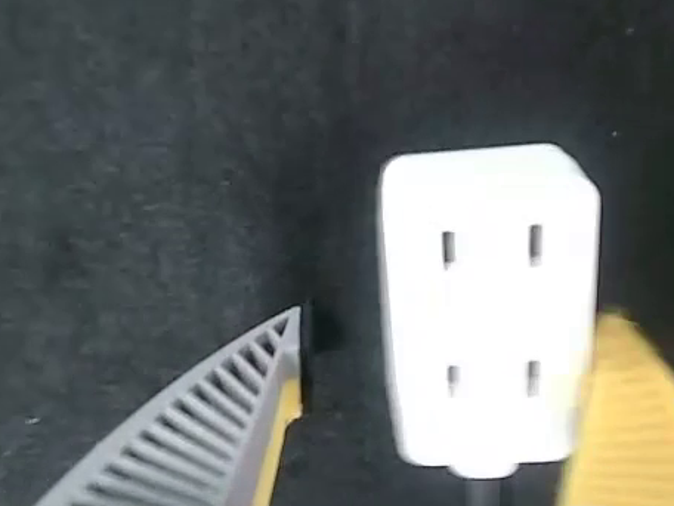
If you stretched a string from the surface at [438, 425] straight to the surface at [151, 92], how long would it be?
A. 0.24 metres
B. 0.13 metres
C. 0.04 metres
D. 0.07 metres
D.
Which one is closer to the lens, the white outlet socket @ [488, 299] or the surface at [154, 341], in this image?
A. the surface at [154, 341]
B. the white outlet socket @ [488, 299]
B.
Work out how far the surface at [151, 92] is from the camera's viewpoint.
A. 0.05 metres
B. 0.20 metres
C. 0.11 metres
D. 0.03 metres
C.
